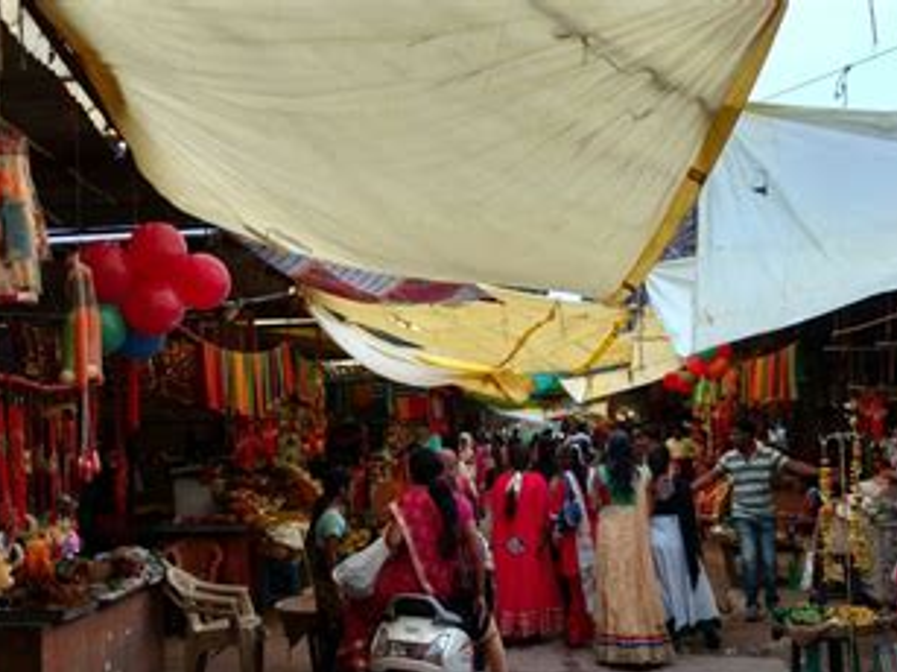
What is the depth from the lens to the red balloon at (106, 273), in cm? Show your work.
Opposite edges: (95, 243), (119, 302)
Physical size across the view ≈ 34.8 cm
Size in the image = √((119 − 95)² + (302 − 243)²) = 64 px
Focal length ≈ 1080 px
Distance = focal length × physical size / size in the image = 1080 × 34.8 / 64 = 587.2 cm
